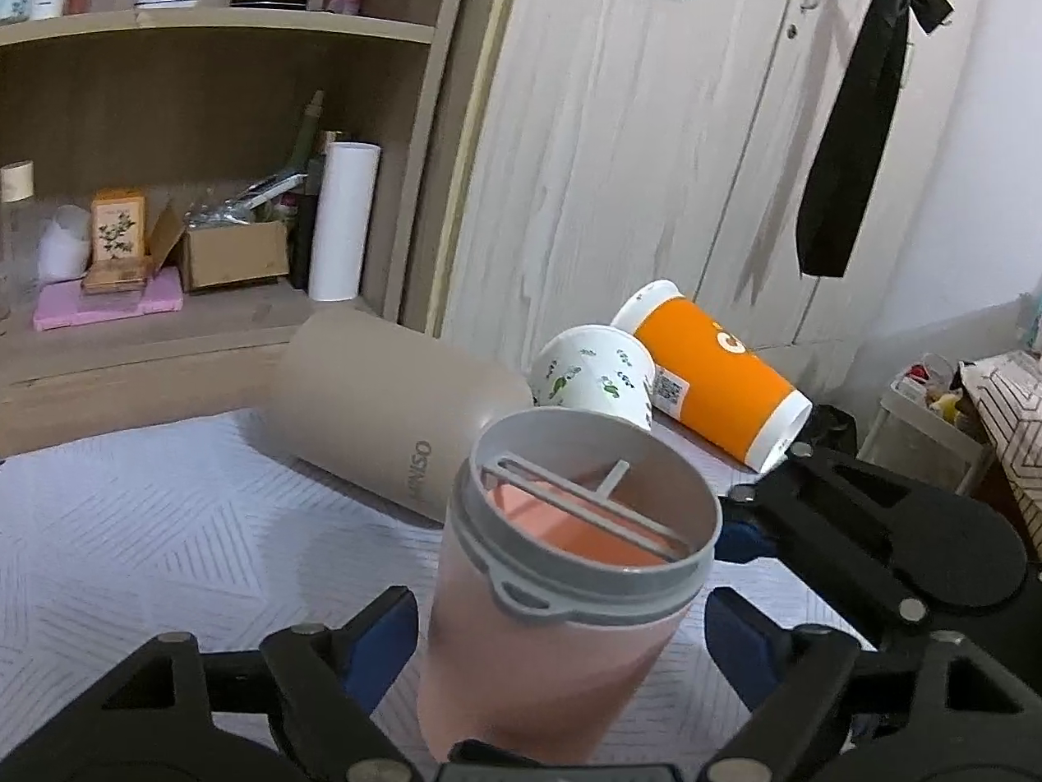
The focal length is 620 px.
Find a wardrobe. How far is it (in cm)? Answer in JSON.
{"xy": [645, 141], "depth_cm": 61.1}
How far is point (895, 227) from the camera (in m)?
1.118
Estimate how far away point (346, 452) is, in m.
0.250
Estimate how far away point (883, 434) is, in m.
1.018
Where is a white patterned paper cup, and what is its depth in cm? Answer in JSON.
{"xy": [595, 367], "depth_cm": 32.9}
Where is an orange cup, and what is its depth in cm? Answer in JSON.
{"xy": [713, 386], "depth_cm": 38.4}
